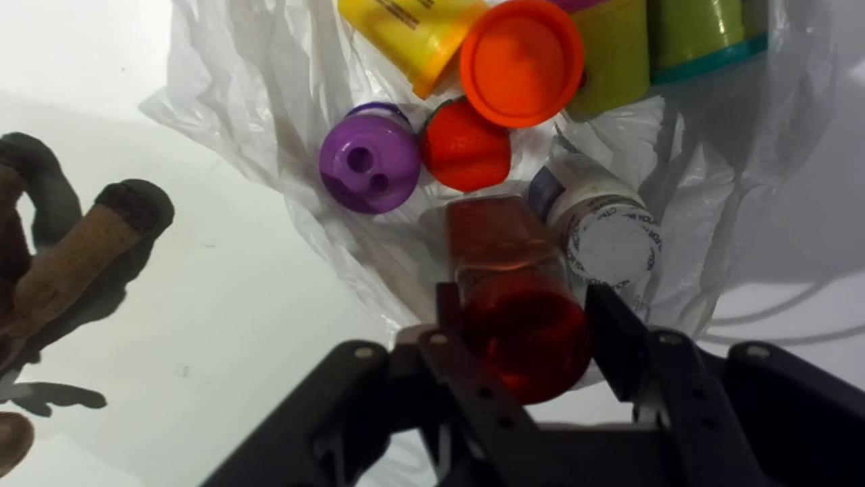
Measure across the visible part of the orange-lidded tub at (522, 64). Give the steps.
Real size ≈ 5.1 cm
Edge pixels: (459, 64), (583, 64)
Apparent size = 583 - 459 = 124 px
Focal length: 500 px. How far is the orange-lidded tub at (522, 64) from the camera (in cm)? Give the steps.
Depth = focal length · real size / apparent size = 500 · 5.1 / 124 = 20.6 cm
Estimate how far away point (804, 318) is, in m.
0.326
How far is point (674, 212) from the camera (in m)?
0.243
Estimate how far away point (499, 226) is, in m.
0.194
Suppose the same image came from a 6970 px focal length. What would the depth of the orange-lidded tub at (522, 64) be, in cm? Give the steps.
Depth = focal length · real size / apparent size = 6970 · 5.1 / 124 = 286.7 cm
